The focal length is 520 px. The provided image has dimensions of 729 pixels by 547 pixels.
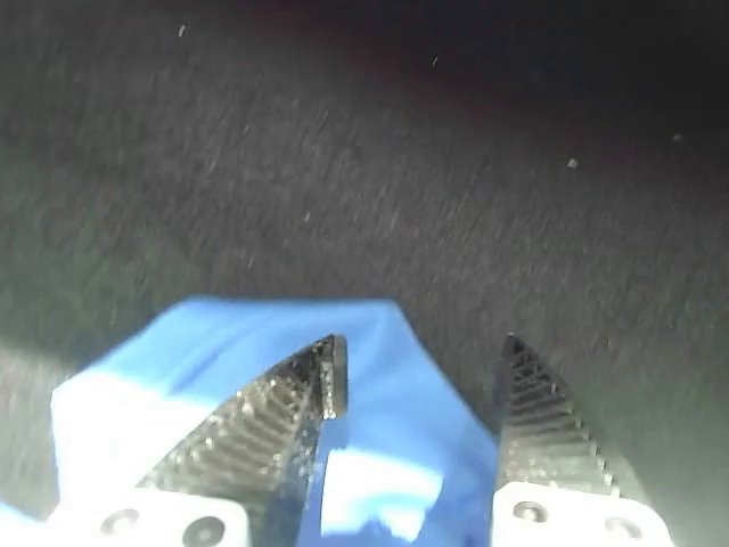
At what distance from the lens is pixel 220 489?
83mm

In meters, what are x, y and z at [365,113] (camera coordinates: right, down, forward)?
(0.002, -0.053, 0.179)

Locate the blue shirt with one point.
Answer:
(229, 376)

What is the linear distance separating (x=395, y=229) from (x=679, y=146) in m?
0.102

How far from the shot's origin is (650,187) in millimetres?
177

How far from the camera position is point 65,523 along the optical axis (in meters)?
0.074

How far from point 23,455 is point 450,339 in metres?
0.144

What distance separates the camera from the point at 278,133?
17.9 cm

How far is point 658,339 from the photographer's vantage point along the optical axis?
0.171 metres

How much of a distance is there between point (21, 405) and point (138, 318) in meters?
0.047

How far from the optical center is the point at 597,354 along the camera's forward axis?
0.560 ft

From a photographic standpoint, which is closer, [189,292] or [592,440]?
[592,440]

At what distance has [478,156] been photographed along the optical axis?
0.584ft

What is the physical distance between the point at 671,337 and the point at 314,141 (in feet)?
0.446

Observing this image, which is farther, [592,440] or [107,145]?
[107,145]

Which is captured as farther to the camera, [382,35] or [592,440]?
[382,35]

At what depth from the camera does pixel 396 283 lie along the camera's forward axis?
173 mm

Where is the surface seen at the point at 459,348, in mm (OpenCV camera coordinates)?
(33, 27, 170)
